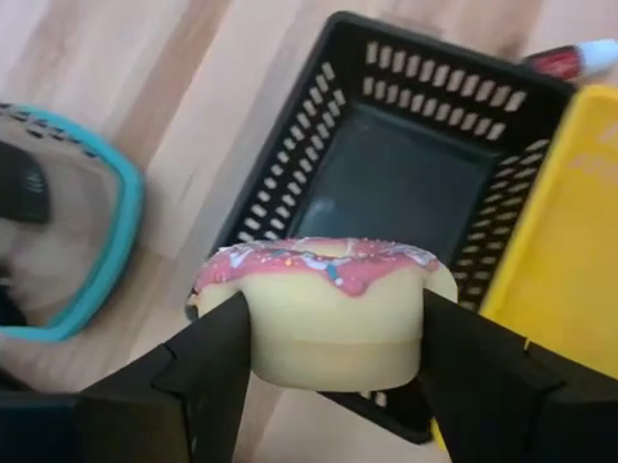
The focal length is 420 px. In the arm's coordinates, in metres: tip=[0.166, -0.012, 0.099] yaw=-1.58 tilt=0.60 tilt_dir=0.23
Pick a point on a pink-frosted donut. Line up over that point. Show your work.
Pink-frosted donut: pixel (326, 309)
Going straight down, the gripper lands at: (336, 307)
Gap right in the picture: about 0.000 m
Gap up in the picture: about -0.002 m
Picture right, in the arm's axes = (cos(yaw), sin(yaw)) = (cos(-1.58), sin(-1.58)) = (-0.009, -1.000)
Picture up, in the arm's axes = (-sin(yaw), cos(yaw)) = (1.000, -0.009)
Move = gap right * picture right + gap up * picture up = 0.000 * (-0.009, -1.000) + (-0.002) * (1.000, -0.009) = (-0.002, 0.000) m
New position = tip + move = (0.166, -0.012) + (-0.002, 0.000) = (0.164, -0.012) m
Distance to move = sqrt((-0.002)^2 + 0.000^2) = 0.002 m
Lined up already (within 0.02 m)? 0.002 < 0.02, so yes
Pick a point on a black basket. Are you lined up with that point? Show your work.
Black basket: pixel (399, 193)
Going straight down, the gripper lands at: (336, 307)
Gap right in the picture: about 0.027 m
Gap up in the picture: about 0.068 m
Picture right, in the arm's axes = (cos(yaw), sin(yaw)) = (cos(-1.58), sin(-1.58)) = (-0.009, -1.000)
Picture up, in the arm's axes = (-sin(yaw), cos(yaw)) = (1.000, -0.009)
Move = gap right * picture right + gap up * picture up = 0.027 * (-0.009, -1.000) + 0.068 * (1.000, -0.009) = (0.068, -0.028) m
New position = tip + move = (0.166, -0.012) + (0.068, -0.028) = (0.234, -0.040) m
Distance to move = sqrt(0.068^2 + (-0.028)^2) = 0.074 m
Lined up (within 0.02 m)? 0.074 >= 0.02, so no
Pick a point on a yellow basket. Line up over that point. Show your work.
Yellow basket: pixel (617, 245)
Going straight down, the gripper lands at: (336, 307)
Gap right in the picture: about 0.133 m
Gap up in the picture: about 0.035 m
Picture right, in the arm's axes = (cos(yaw), sin(yaw)) = (cos(-1.58), sin(-1.58)) = (-0.009, -1.000)
Picture up, in the arm's axes = (-sin(yaw), cos(yaw)) = (1.000, -0.009)
Move = gap right * picture right + gap up * picture up = 0.133 * (-0.009, -1.000) + 0.035 * (1.000, -0.009) = (0.034, -0.133) m
New position = tip + move = (0.166, -0.012) + (0.034, -0.133) = (0.200, -0.145) m
Distance to move = sqrt(0.034^2 + (-0.133)^2) = 0.137 m
Lined up already (within 0.02 m)? 0.137 >= 0.02, so no
